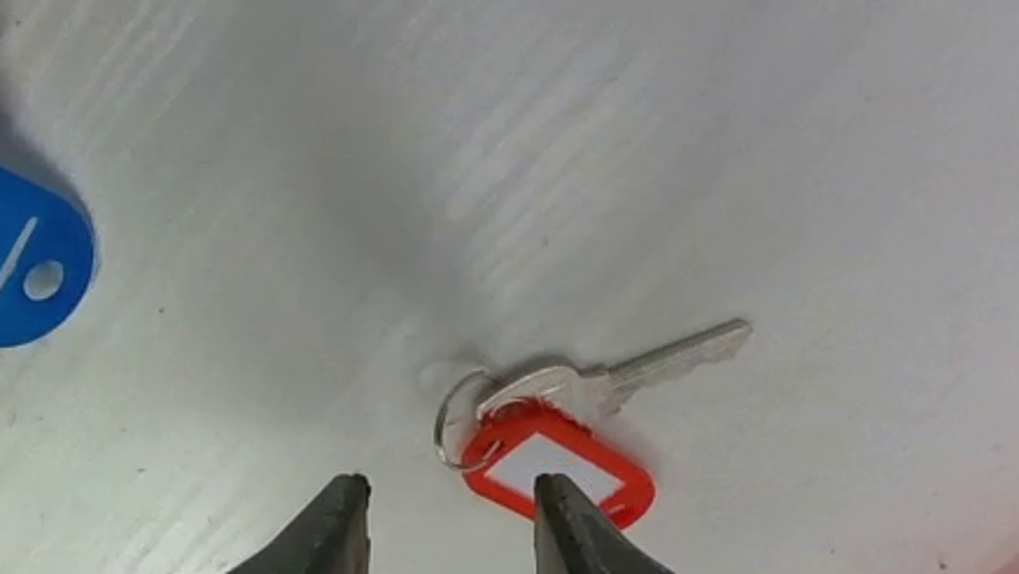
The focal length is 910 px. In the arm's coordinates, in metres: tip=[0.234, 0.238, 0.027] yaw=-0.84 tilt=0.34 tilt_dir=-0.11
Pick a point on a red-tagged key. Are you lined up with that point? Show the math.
Red-tagged key: at (528, 442)
Spot straight below the gripper: (426, 421)
Offset right in the picture ≈ 0.019 m
Offset up in the picture ≈ -0.007 m
Picture right, in the arm's axes = (cos(yaw), sin(yaw)) = (cos(-0.84), sin(-0.84)) = (0.667, -0.745)
Picture up, in the arm's axes = (-sin(yaw), cos(yaw)) = (0.745, 0.667)
Move = offset right * picture right + offset up * picture up = 0.019 * (0.667, -0.745) + (-0.007) * (0.745, 0.667) = (0.007, -0.019) m
New position = tip + move = (0.234, 0.238) + (0.007, -0.019) = (0.241, 0.219) m
Length of the move = sqrt(0.007^2 + (-0.019)^2) = 0.02025 m
Lined up (within 0.02 m)? 0.02025 >= 0.02, so no
